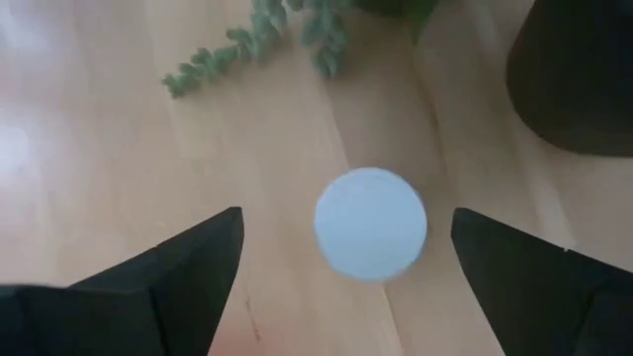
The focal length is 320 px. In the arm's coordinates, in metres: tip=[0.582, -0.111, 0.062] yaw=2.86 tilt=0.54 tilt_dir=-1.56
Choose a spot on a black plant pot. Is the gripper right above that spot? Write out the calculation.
Black plant pot: pixel (580, 68)
Where the gripper would land: (347, 232)
Offset right in the image ≈ 0.078 m
Offset up in the image ≈ 0.054 m
Image right, in the arm's axes = (cos(yaw), sin(yaw)) = (cos(2.86), sin(2.86)) = (-0.961, 0.278)
Image up, in the arm's axes = (-sin(yaw), cos(yaw)) = (-0.278, -0.961)
Move = offset right × image right + offset up × image up = 0.078 × (-0.961, 0.278) + 0.054 × (-0.278, -0.961) = (-0.090, -0.030) m
New position = tip + move = (0.582, -0.111) + (-0.090, -0.030) = (0.492, -0.141) m
Distance to move = √((-0.090)² + (-0.030)²) = 0.095 m
Lined up (within 0.02 m)? 0.095 ≥ 0.02, so no
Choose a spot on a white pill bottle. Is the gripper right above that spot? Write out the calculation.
White pill bottle: pixel (371, 222)
Where the gripper would land: (347, 232)
Offset right in the image ≈ 0.008 m
Offset up in the image ≈ 0.003 m
Image right, in the arm's axes = (cos(yaw), sin(yaw)) = (cos(2.86), sin(2.86)) = (-0.961, 0.278)
Image up, in the arm's axes = (-sin(yaw), cos(yaw)) = (-0.278, -0.961)
Move = offset right × image right + offset up × image up = 0.008 × (-0.961, 0.278) + 0.003 × (-0.278, -0.961) = (-0.009, -0.001) m
New position = tip + move = (0.582, -0.111) + (-0.009, -0.001) = (0.573, -0.112) m
Distance to move = √((-0.009)² + (-0.001)²) = 0.009 m
Lined up (within 0.02 m)? 0.009 < 0.02, so yes
